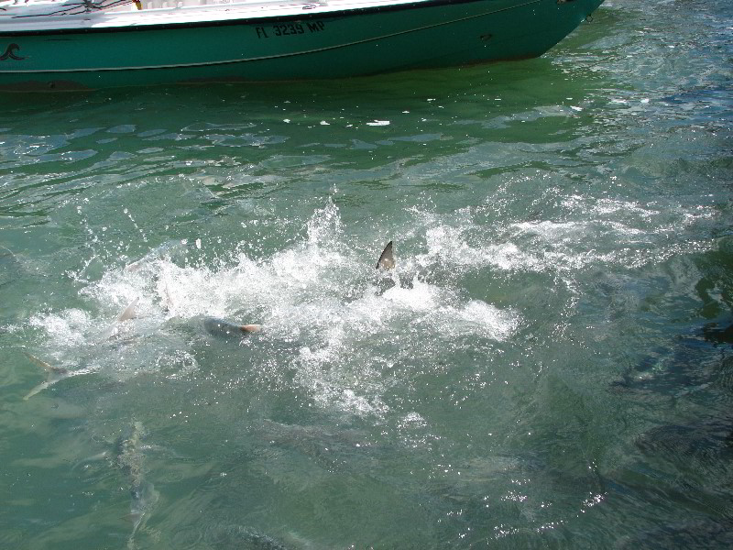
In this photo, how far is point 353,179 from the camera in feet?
25.9

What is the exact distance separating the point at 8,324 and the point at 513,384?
12.5 feet

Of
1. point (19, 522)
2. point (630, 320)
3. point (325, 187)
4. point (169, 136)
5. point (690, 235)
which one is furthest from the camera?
point (169, 136)

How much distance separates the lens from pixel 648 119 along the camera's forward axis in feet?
30.0

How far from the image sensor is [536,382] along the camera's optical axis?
4.71 m

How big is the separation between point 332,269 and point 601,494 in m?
3.11

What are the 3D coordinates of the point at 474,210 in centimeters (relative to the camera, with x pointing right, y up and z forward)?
(105, 63, 704)

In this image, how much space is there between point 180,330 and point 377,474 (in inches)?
86.4

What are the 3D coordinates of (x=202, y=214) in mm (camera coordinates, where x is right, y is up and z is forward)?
(-1644, 603, 7238)

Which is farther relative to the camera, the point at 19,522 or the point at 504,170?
the point at 504,170

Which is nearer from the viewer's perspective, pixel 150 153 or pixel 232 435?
pixel 232 435

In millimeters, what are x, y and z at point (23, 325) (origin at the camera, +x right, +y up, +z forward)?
(-2630, -390, 5520)

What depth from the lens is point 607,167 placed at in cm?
784

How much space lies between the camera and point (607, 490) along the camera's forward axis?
12.6 feet

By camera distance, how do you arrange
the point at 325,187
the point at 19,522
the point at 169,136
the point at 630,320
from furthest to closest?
the point at 169,136, the point at 325,187, the point at 630,320, the point at 19,522

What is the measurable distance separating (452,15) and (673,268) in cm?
612

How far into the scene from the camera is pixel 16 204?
297 inches

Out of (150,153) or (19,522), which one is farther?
(150,153)

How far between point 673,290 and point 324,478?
127 inches

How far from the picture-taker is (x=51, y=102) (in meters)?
10.8

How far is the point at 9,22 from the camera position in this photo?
10766 mm

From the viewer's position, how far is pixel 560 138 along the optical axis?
873 cm

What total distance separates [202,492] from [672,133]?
7.13m
